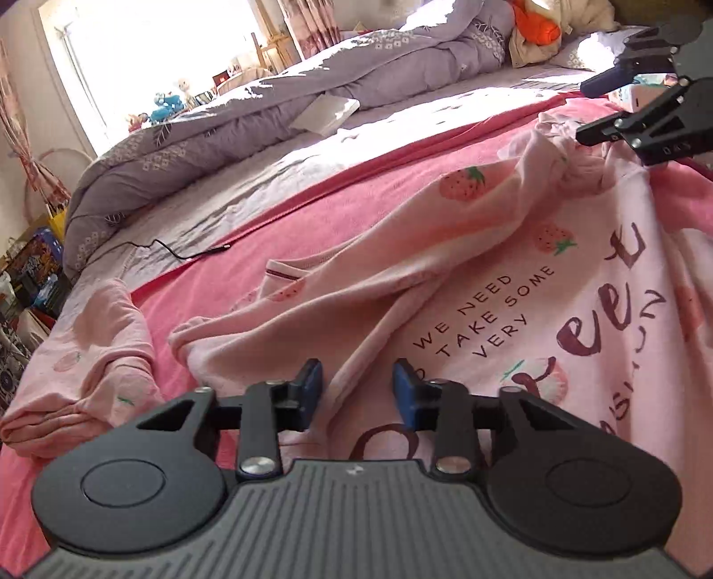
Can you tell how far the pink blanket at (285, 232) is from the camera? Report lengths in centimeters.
35.0 centimeters

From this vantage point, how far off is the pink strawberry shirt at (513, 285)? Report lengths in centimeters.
17.5 centimeters

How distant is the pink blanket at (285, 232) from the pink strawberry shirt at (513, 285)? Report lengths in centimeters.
24.8 centimeters

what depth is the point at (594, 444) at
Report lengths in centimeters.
5.7 centimeters

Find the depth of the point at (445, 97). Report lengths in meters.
0.727 meters

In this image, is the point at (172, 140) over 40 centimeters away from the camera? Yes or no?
yes

